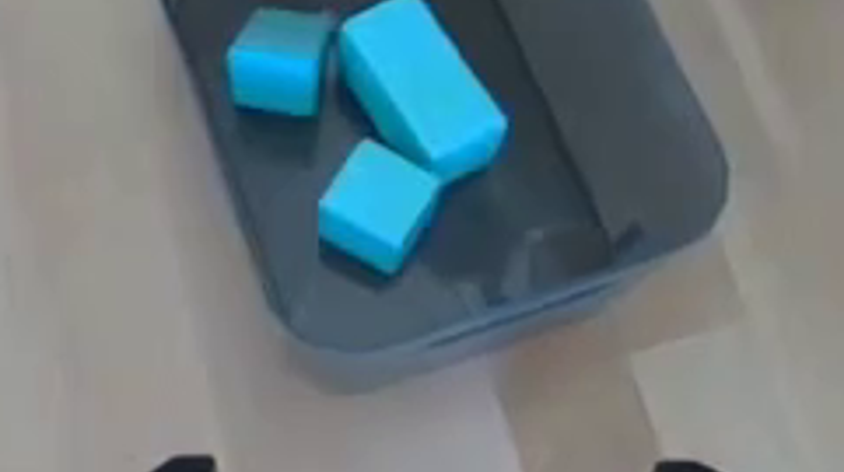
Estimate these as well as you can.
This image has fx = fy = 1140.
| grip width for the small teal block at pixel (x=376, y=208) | 35 millimeters |
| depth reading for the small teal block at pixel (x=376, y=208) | 377 millimeters |
